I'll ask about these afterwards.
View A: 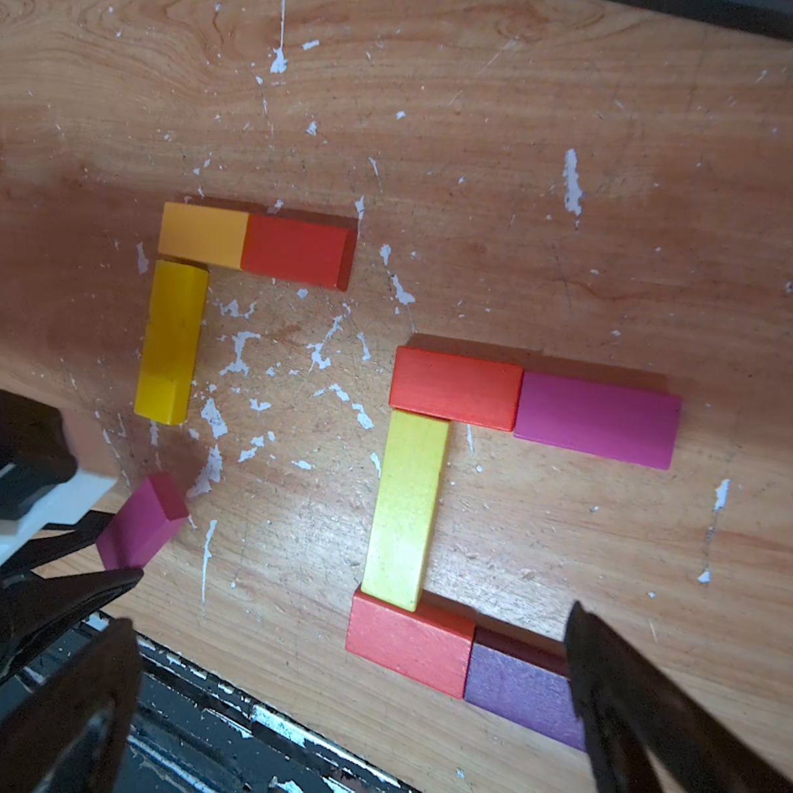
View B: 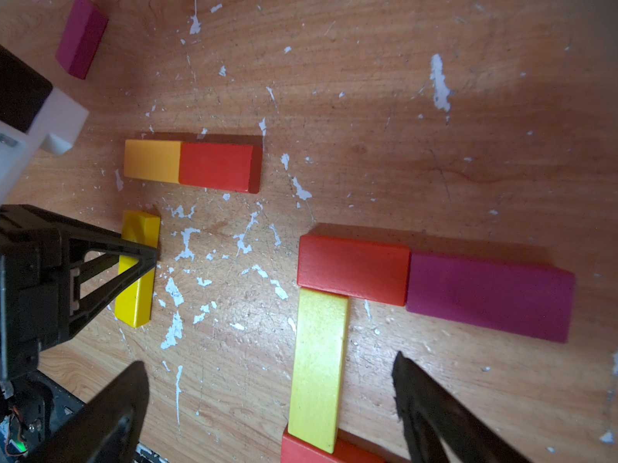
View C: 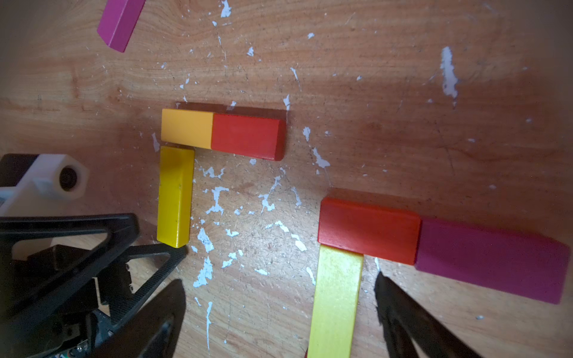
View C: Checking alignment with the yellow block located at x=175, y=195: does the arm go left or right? left
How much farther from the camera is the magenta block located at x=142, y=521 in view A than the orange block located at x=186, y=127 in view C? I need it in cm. 8.2 centimetres
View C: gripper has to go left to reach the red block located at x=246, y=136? yep
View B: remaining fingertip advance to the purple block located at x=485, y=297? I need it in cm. approximately 3.1 centimetres
